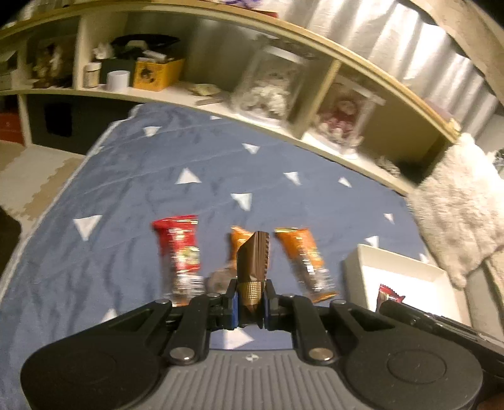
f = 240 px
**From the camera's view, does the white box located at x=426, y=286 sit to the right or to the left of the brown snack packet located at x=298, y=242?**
right

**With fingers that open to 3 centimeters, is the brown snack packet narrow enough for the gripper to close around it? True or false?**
false

